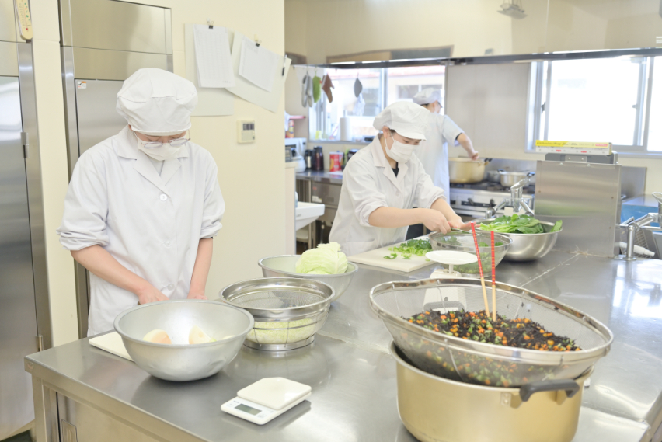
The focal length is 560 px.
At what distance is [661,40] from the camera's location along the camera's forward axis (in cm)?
423

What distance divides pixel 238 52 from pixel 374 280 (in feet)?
5.72

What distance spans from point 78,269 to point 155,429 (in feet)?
5.98

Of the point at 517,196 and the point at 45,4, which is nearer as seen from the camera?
the point at 45,4

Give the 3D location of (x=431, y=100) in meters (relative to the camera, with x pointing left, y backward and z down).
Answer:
(-0.97, -5.45, -1.16)

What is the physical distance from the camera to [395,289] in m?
1.45

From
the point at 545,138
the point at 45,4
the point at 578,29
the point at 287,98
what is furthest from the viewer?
the point at 287,98

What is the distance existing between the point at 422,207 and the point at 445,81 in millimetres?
2877

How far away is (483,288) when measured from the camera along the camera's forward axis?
4.56ft

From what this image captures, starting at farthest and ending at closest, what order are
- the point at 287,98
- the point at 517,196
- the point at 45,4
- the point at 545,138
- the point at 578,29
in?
the point at 287,98 > the point at 545,138 > the point at 578,29 > the point at 517,196 > the point at 45,4

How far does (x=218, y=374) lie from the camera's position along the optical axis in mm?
1438

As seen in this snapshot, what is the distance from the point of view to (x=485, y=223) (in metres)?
3.08

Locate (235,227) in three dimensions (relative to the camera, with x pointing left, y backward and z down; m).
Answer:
(0.59, -3.49, 0.04)

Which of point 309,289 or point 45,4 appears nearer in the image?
point 309,289

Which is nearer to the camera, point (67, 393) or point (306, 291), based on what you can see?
point (67, 393)

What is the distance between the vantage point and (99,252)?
6.33 ft

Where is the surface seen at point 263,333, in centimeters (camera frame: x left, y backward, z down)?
(19, -155, 31)

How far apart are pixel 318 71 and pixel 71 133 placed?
169 inches

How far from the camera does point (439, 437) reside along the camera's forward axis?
1096 millimetres

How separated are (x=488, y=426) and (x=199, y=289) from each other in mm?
1305

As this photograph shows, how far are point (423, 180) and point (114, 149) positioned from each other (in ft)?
5.97

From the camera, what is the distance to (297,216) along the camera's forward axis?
4.26 metres

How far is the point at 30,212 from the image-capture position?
8.67ft
